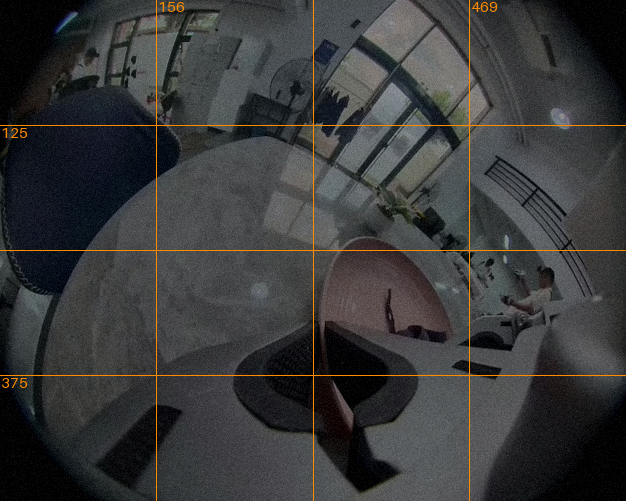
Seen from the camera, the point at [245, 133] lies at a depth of 2.1 metres.
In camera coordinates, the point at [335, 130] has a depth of 2.4 metres.
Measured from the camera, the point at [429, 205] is 3.5 metres away.
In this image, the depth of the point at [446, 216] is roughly 4.1 metres.
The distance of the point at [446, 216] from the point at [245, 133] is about 6.2 metres.
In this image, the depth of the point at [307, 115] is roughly 1.9 metres.
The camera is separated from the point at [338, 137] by 2.5 metres.
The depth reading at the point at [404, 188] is 3.4 metres.
